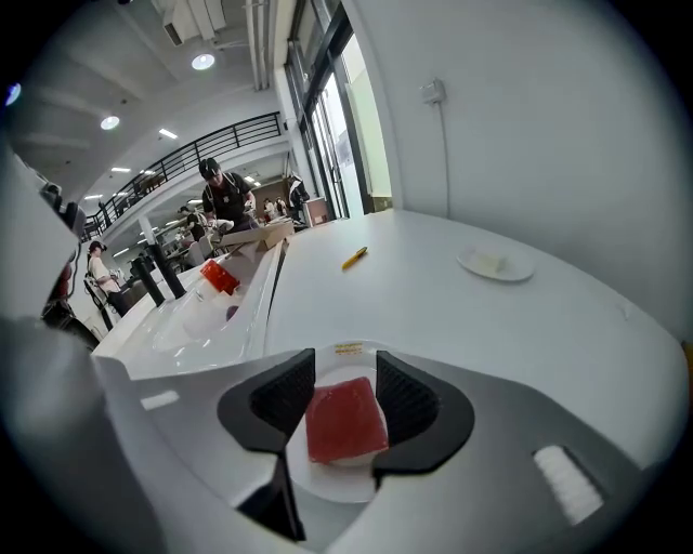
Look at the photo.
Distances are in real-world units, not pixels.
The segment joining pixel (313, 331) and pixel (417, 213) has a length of 69.7 cm.
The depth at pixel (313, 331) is 22.2 cm.
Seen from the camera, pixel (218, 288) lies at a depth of 50.8 cm.
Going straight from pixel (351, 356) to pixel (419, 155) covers 80.4 cm.
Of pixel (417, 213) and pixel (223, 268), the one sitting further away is pixel (417, 213).
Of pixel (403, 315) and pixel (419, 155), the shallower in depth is pixel (403, 315).
